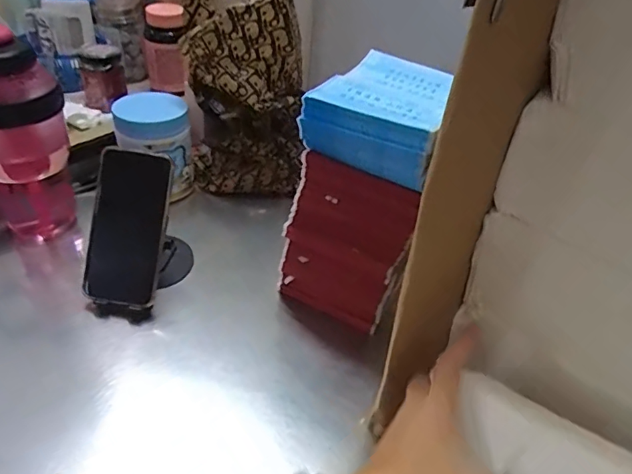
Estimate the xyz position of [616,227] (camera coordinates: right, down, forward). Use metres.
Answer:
(0.215, -0.007, 0.362)

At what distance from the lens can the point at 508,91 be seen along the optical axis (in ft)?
1.027

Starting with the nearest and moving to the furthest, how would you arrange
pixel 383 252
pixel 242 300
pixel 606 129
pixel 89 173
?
pixel 606 129 < pixel 383 252 < pixel 242 300 < pixel 89 173

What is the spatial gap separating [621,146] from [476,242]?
128 mm

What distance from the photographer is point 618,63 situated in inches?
12.66

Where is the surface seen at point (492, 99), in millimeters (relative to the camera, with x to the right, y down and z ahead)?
(106, -83, 303)

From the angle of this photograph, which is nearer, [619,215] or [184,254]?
[619,215]

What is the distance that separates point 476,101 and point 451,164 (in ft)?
0.139

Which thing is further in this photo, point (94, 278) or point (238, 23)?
point (238, 23)

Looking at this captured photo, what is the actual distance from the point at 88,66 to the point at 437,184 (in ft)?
2.108

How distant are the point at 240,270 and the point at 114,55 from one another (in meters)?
0.408

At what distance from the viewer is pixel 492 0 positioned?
24.8 centimetres

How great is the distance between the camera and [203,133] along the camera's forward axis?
0.801m

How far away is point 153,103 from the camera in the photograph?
2.377 feet

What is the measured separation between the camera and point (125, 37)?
0.862 metres

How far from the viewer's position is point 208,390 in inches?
19.94

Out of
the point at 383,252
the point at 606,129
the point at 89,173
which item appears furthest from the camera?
the point at 89,173

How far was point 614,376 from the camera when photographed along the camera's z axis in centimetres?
36.5

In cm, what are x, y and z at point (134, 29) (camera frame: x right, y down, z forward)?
(-31.4, -36.0, 86.6)

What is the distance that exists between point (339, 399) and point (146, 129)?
43.6 cm

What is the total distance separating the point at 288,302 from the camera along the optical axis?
59.3cm

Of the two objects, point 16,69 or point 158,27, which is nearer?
point 16,69

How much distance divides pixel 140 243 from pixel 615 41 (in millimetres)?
454
